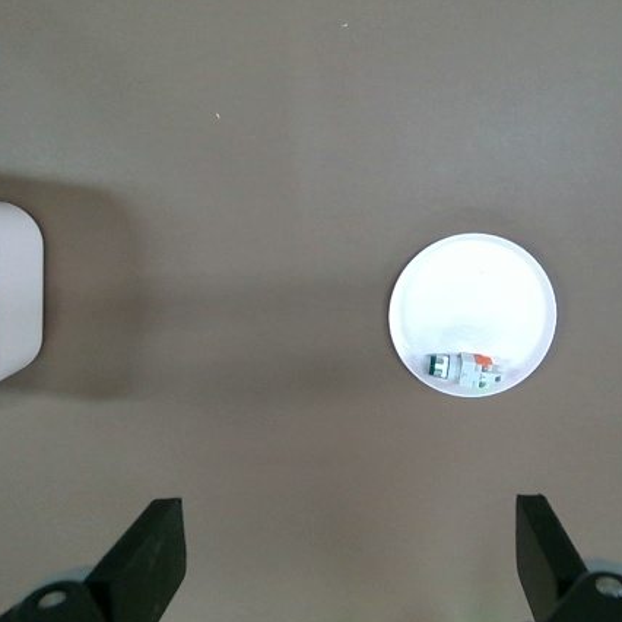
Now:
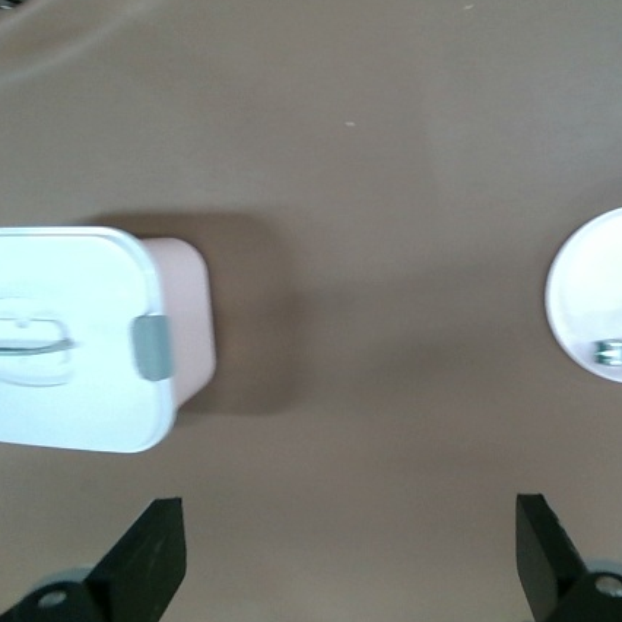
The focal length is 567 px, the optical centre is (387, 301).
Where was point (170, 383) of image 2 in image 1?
out of view
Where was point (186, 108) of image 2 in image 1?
[38, 67]
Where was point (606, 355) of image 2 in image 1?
[436, 368]
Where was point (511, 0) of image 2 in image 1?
[385, 28]
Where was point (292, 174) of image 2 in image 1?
[151, 156]
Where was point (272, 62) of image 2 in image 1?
[142, 37]
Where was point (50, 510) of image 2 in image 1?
out of view
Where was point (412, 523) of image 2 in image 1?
[238, 520]
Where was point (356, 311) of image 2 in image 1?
[203, 303]
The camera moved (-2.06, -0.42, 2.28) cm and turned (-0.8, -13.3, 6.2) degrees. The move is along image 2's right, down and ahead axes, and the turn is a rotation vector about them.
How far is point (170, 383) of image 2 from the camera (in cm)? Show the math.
Match in image 1: out of view, so can't triangulate
Depth by eye ≈ 57.0 cm
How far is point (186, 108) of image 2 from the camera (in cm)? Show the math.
Match in image 1: (38, 67)
Lens distortion: small
With the camera's turn undone = (38, 67) rotated by (0.8, 13.3, -6.2) degrees = (178, 112)
Parallax in x = 178 - 186 = -8 px, too small to triangulate
Depth by eye ≈ 66.1 cm
